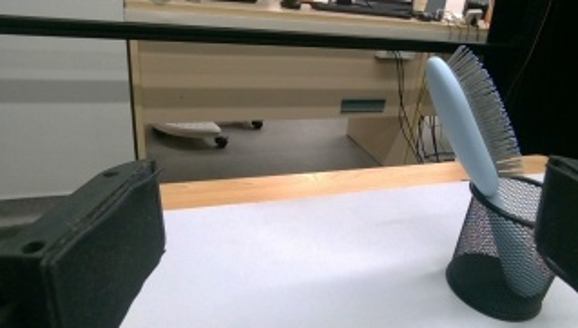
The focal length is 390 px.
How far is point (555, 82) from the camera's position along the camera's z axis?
1407 millimetres

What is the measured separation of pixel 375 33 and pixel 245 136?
0.982 meters

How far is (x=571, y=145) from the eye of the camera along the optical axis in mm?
1464

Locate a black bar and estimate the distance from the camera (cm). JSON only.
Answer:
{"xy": [102, 28], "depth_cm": 96.6}

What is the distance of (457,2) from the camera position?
479.2 centimetres

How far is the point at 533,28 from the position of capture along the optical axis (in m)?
1.320

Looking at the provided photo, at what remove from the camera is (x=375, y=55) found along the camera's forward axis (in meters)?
1.566

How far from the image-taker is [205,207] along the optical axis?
447 millimetres

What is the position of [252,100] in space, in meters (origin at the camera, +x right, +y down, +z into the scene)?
(-0.139, -0.247, 1.524)

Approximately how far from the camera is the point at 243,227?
420 millimetres

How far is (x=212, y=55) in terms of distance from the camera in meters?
1.392

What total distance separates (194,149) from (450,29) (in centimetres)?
131.2

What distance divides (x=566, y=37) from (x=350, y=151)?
1.115 m

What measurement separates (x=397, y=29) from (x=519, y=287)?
4.452 ft

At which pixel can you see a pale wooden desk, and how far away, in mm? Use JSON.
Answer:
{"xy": [285, 67], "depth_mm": 1492}

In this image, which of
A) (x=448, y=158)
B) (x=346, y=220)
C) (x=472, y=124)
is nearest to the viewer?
(x=472, y=124)

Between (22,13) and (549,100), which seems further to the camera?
(549,100)

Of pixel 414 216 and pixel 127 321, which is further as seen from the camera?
pixel 414 216

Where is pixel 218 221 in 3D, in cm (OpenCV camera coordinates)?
(-7.4, 6.1, 42.3)
